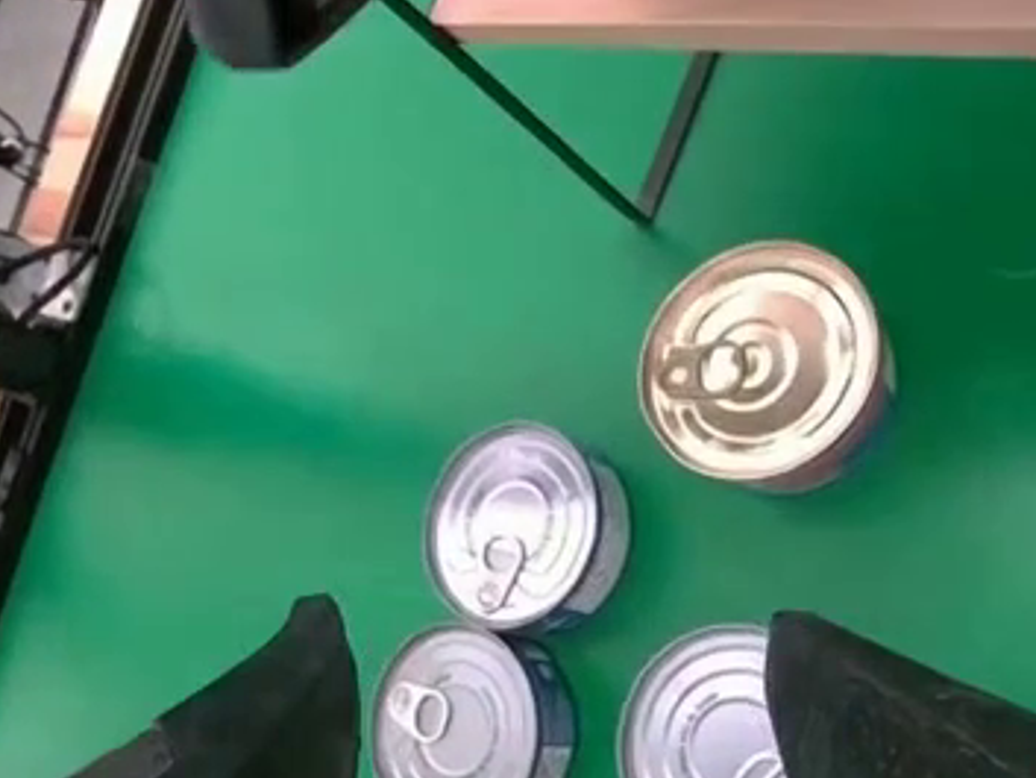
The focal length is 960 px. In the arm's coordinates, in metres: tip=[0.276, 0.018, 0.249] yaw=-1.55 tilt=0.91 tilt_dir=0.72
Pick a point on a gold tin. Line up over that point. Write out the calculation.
Gold tin: at (764, 362)
Going straight down, the gripper lands at: (1026, 724)
Offset right in the picture ≈ -0.055 m
Offset up in the picture ≈ 0.121 m
Picture right, in the arm's axes = (cos(yaw), sin(yaw)) = (cos(-1.55), sin(-1.55)) = (0.021, -1.000)
Picture up, in the arm's axes = (-sin(yaw), cos(yaw)) = (1.000, 0.021)
Move = offset right × picture right + offset up × picture up = -0.055 × (0.021, -1.000) + 0.121 × (1.000, 0.021) = (0.120, 0.058) m
Goal = tip + move = (0.276, 0.018) + (0.120, 0.058) = (0.396, 0.076) m
Length of the move = √(0.120² + 0.058²) = 0.133 m
Lined up before the move (within 0.02 m)? 0.133 ≥ 0.02, so no
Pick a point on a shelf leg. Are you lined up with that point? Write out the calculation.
Shelf leg: at (676, 130)
Going straight down, the gripper lands at: (1026, 724)
Offset right in the picture ≈ -0.101 m
Offset up in the picture ≈ 0.258 m
Picture right, in the arm's axes = (cos(yaw), sin(yaw)) = (cos(-1.55), sin(-1.55)) = (0.021, -1.000)
Picture up, in the arm's axes = (-sin(yaw), cos(yaw)) = (1.000, 0.021)
Move = offset right × picture right + offset up × picture up = -0.101 × (0.021, -1.000) + 0.258 × (1.000, 0.021) = (0.256, 0.106) m
Goal = tip + move = (0.276, 0.018) + (0.256, 0.106) = (0.532, 0.124) m
Length of the move = √(0.256² + 0.106²) = 0.277 m
Lined up (within 0.02 m)? 0.277 ≥ 0.02, so no
